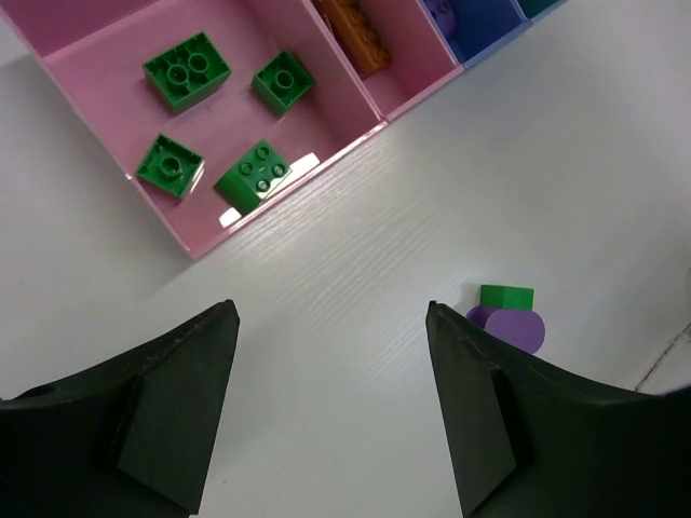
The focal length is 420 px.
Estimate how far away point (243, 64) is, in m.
0.31
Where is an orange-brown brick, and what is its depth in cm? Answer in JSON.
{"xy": [349, 21], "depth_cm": 32.0}
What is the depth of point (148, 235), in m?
0.29
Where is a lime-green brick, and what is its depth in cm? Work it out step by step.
Pixel: (507, 297)
Endpoints: (481, 295), (533, 299)
Apparent span = sqrt((533 - 481)^2 + (299 - 295)^2) = 52 px
Real span: about 4.3 cm
Depth = focal length * real span / apparent span = 420 * 4.3 / 52 = 34.7 cm
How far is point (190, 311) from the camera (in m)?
0.30
